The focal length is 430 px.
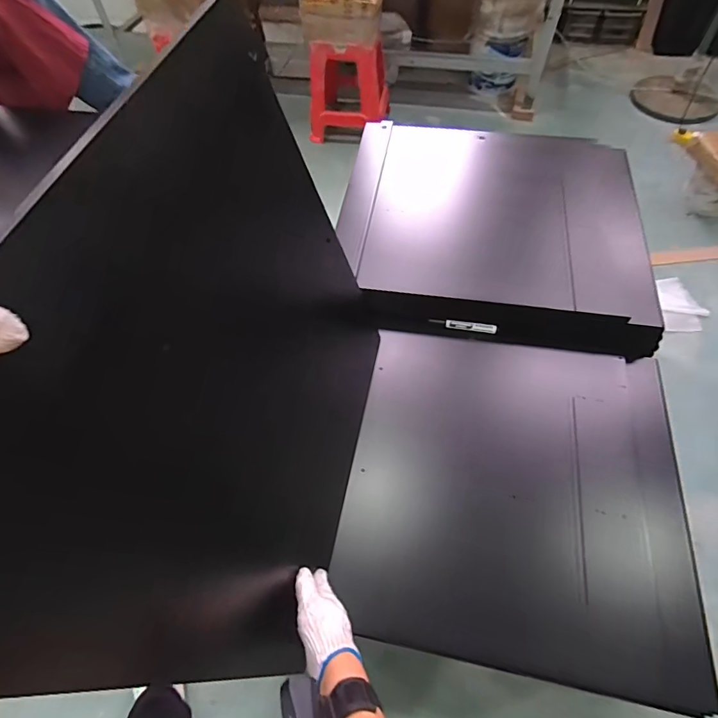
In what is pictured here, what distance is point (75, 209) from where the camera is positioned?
469mm

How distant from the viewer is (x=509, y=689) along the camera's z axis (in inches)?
43.53

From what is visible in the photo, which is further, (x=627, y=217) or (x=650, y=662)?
(x=627, y=217)

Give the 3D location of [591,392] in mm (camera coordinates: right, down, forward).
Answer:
(449, 65, 835)

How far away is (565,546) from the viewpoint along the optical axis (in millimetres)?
731

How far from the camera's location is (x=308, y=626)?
0.506 metres

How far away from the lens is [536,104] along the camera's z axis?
7.937 ft

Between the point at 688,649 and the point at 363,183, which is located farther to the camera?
the point at 363,183

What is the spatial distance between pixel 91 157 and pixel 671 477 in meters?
0.983

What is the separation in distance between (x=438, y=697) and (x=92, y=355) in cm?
123.2

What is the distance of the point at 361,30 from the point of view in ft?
6.115

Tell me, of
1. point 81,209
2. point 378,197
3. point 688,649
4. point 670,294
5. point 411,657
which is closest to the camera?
point 81,209

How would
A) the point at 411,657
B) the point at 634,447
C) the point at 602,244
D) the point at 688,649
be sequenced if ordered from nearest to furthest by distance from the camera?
1. the point at 688,649
2. the point at 634,447
3. the point at 602,244
4. the point at 411,657

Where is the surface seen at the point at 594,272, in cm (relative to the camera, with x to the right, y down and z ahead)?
(49.6, -18.3, 91.0)

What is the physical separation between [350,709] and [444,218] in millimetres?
947

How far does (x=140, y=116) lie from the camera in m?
0.489

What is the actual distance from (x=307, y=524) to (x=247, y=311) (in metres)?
0.353

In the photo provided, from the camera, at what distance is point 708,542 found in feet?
4.512

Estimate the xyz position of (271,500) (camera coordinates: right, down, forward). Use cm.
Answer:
(-13.8, 22.4, 68.2)

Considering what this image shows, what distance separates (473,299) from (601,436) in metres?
0.347

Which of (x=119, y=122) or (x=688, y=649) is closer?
(x=119, y=122)

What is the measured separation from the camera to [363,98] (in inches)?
84.75

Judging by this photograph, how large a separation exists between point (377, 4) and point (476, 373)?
1.795m
